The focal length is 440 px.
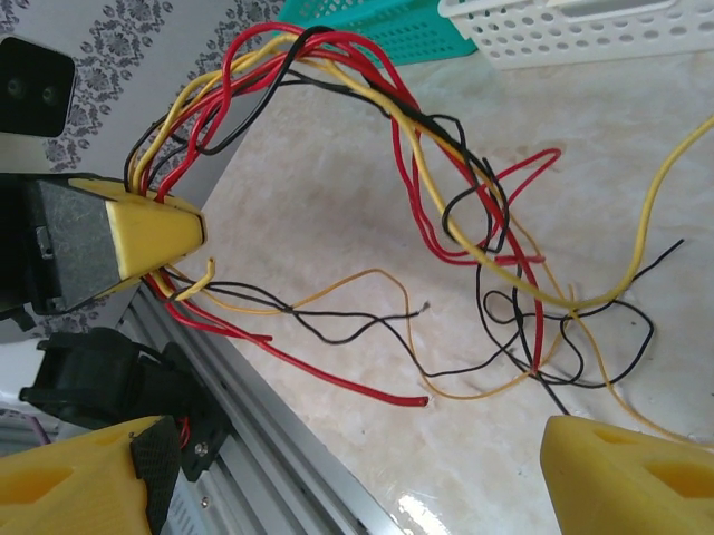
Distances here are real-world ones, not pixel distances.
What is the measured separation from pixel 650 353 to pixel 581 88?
20.5cm

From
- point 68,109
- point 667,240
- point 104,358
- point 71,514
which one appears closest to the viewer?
point 71,514

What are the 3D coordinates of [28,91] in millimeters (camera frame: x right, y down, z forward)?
(-151, -83, 199)

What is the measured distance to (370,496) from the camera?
11.98 inches

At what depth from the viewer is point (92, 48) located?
0.61 metres

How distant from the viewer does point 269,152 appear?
62.7 cm

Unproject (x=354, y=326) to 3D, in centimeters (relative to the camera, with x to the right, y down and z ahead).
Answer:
(-0.3, 4.7, 38.1)

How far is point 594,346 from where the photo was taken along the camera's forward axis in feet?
0.82

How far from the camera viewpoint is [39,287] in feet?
0.67

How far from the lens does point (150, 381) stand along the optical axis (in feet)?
1.48

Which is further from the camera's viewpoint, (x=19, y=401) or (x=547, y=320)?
(x=19, y=401)

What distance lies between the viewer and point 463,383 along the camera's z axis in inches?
11.58

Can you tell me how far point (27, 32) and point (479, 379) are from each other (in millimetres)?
693

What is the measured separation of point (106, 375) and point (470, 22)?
0.44 m

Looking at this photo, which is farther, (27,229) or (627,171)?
(627,171)

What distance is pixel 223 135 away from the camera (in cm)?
74.2

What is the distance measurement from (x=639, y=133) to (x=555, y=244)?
0.295ft
